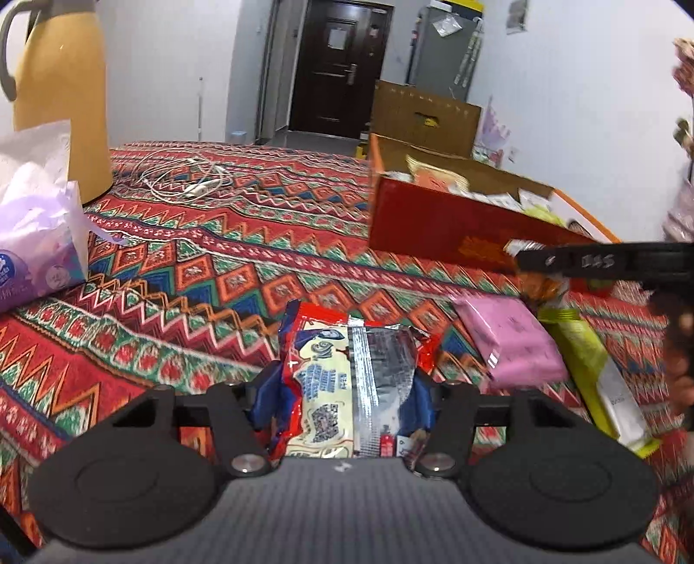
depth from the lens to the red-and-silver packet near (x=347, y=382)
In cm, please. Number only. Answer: 13.1
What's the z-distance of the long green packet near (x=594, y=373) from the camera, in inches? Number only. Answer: 6.8
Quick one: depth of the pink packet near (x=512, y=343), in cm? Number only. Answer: 19.1
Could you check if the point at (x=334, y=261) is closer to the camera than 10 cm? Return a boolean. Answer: False
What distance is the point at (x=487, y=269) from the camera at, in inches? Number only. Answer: 11.9
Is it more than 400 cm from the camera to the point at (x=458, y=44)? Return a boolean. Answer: False
